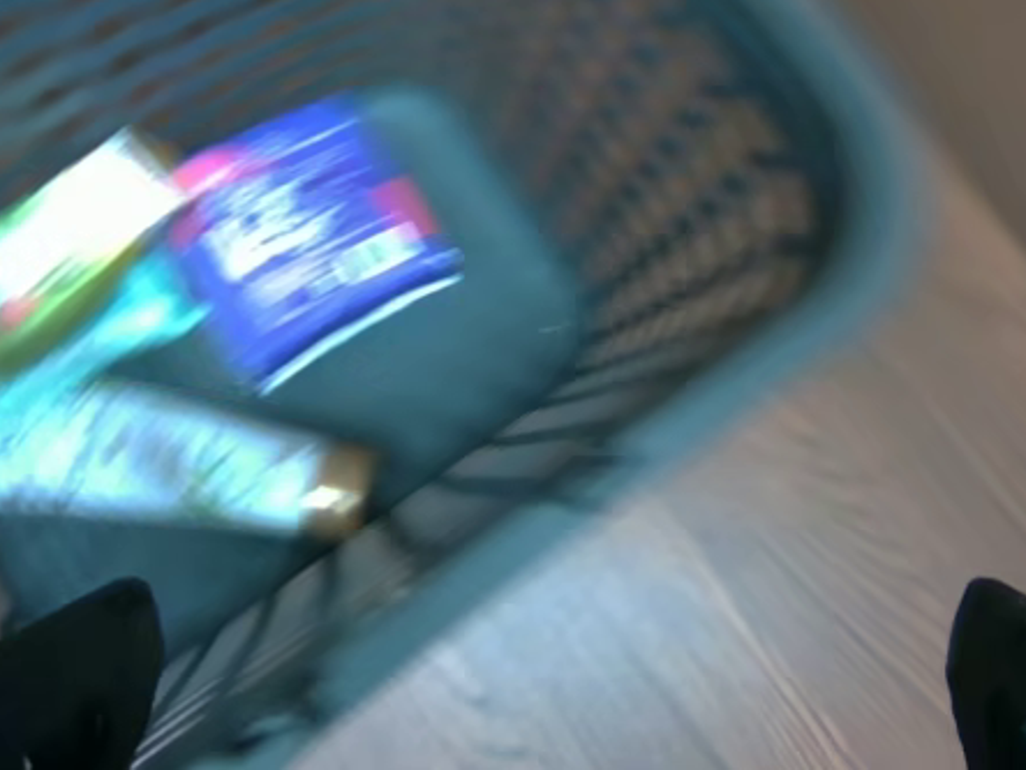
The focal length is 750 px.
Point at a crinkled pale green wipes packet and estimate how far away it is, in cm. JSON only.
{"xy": [47, 297], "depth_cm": 37.6}
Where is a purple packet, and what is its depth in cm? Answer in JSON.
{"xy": [310, 246], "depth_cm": 40.5}
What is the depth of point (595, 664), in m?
0.475
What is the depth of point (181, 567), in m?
0.407
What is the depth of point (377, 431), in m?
0.443
